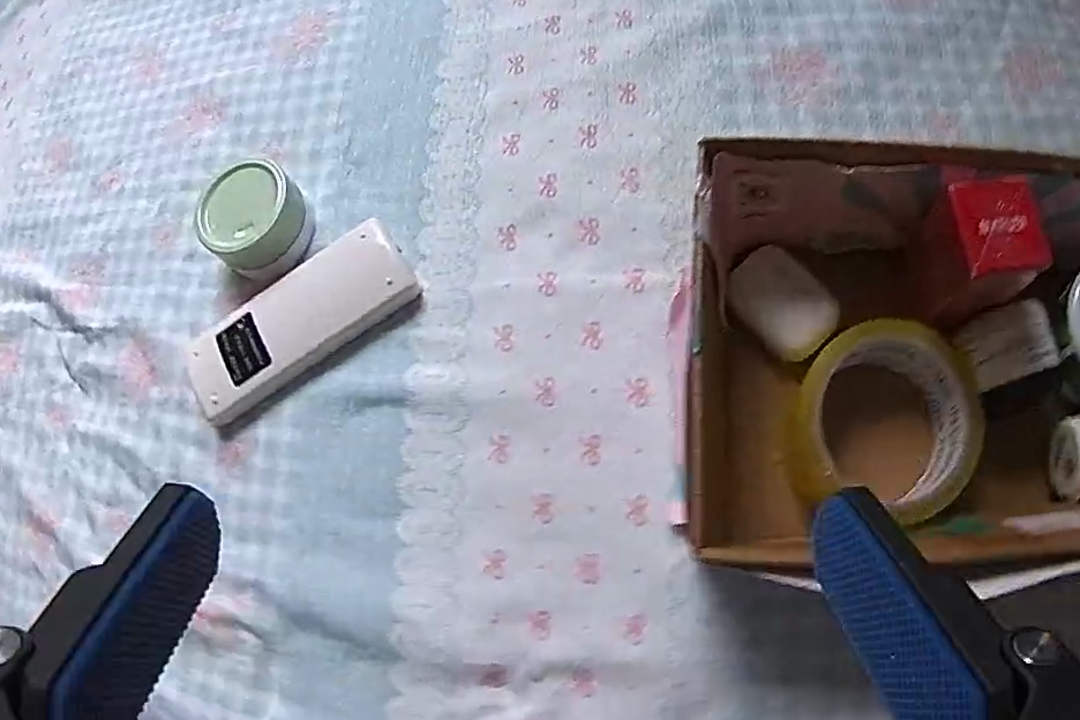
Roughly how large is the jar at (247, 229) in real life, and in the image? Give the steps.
True span ~ 6.7 cm
Opposite edges: (218, 259), (295, 182)
Apparent span = sqrt((295 - 218)**2 + (259 - 182)**2) = 109 px
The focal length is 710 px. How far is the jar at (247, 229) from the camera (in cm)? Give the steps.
Distance = focal length * true span / apparent span = 710 * 6.7 / 109 = 43.6 cm
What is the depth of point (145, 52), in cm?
55.8
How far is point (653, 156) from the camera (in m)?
0.405
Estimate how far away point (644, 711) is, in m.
0.301
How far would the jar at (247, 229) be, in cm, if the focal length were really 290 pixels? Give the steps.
Distance = focal length * true span / apparent span = 290 * 6.7 / 109 = 17.8 cm
